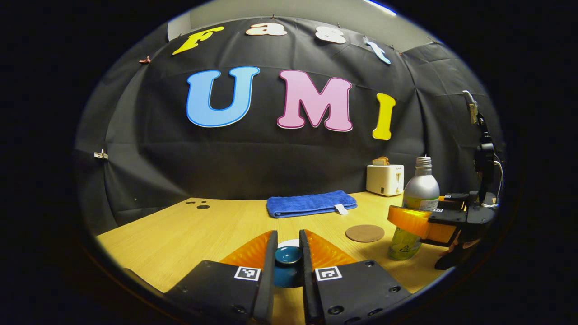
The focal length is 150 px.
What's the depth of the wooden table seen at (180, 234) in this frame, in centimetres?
25.3
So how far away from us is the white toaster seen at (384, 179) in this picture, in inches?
22.4
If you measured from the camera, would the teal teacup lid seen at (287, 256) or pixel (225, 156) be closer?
teal teacup lid seen at (287, 256)
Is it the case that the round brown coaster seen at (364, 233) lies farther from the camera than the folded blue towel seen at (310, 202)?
no
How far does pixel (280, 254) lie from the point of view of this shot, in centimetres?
9.6
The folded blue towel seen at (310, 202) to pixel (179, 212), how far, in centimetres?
50.2
